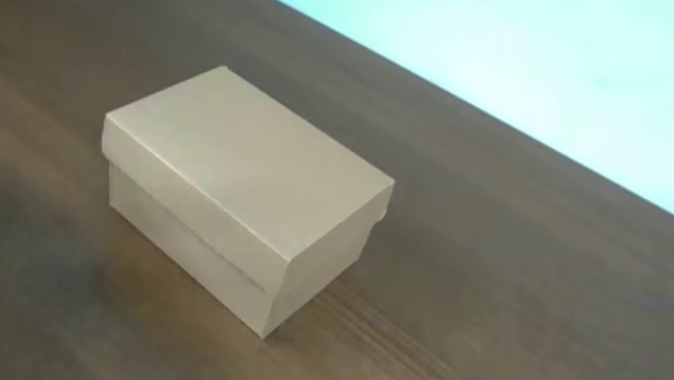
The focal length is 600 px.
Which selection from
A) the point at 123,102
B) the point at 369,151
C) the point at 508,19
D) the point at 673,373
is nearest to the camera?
the point at 673,373

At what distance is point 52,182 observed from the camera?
1.743 ft

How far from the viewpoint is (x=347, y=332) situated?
50.0cm

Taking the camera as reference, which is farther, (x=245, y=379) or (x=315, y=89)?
(x=315, y=89)

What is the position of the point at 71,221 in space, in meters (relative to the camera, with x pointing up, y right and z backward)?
(-0.027, -0.235, -0.504)

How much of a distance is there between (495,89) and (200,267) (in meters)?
0.481

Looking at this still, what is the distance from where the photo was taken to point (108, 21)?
0.756m

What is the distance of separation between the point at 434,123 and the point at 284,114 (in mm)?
293

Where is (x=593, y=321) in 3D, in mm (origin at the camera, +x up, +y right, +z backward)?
(-123, 234, -588)

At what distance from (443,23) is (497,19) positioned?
6.8 cm

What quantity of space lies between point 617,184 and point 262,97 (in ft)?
1.535

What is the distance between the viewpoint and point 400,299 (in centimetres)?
54.4

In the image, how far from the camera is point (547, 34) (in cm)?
74.2

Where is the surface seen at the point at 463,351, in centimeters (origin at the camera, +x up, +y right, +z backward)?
(-13.7, 10.5, -51.9)

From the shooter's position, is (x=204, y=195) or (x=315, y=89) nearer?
(x=204, y=195)

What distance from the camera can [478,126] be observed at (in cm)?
78.9

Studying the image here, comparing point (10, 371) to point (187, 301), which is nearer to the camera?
point (10, 371)

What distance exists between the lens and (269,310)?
446 millimetres

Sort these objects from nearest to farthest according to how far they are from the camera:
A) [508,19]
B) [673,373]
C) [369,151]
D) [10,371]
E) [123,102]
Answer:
[10,371]
[673,373]
[123,102]
[369,151]
[508,19]

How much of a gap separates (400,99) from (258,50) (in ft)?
0.636

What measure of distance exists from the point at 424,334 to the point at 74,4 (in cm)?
60.9

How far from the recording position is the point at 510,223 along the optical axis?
66.3 cm

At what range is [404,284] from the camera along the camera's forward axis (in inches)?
21.92
